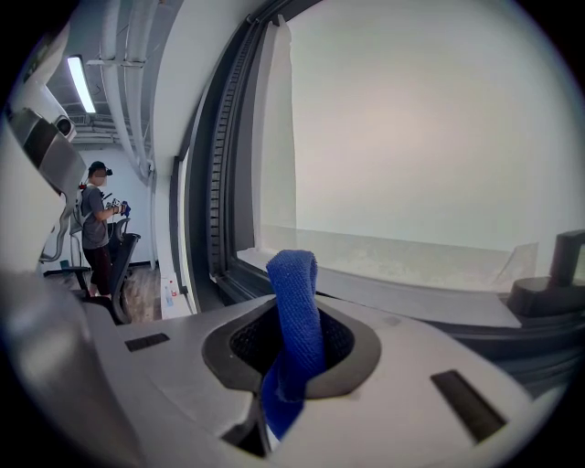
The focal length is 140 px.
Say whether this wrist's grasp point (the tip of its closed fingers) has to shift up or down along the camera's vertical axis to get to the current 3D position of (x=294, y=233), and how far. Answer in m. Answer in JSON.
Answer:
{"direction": "up", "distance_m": 0.048}

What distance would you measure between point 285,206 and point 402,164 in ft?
0.505

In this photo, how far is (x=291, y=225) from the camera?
0.645 ft

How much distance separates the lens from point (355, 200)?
13.7 centimetres

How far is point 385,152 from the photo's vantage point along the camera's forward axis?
0.111 metres

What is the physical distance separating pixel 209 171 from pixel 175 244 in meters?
1.883

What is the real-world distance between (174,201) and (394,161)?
2097 mm

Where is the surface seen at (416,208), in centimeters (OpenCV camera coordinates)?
(10.9, -1.9, 9.9)

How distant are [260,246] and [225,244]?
5.9cm

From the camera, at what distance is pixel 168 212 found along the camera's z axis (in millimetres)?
1379

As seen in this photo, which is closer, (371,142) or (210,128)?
(371,142)

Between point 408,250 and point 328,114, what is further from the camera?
point 328,114

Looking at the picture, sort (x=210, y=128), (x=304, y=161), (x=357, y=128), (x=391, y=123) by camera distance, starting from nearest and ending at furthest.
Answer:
(x=391, y=123), (x=357, y=128), (x=304, y=161), (x=210, y=128)

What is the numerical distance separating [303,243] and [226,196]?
143 mm

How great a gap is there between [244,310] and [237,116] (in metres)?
0.290

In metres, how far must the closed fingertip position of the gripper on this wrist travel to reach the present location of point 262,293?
0.054

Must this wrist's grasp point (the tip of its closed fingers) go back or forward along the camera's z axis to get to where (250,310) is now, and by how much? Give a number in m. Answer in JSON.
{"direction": "back", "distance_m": 0.030}

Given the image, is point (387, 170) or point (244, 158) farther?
point (244, 158)

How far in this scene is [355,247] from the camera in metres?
0.140

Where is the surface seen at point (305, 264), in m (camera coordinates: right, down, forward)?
(0.006, 0.020, 0.080)

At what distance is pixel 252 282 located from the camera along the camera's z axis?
0.163 metres

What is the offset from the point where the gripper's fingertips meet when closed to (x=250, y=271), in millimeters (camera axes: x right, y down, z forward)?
(-51, 1, 65)

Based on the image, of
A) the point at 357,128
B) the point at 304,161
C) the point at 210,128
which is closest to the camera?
the point at 357,128

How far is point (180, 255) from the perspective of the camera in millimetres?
1451

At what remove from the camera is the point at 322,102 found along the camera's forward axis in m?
0.148

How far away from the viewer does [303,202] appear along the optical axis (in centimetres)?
18.2

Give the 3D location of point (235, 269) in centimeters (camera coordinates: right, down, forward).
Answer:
(-9.1, 6.0, 19.7)
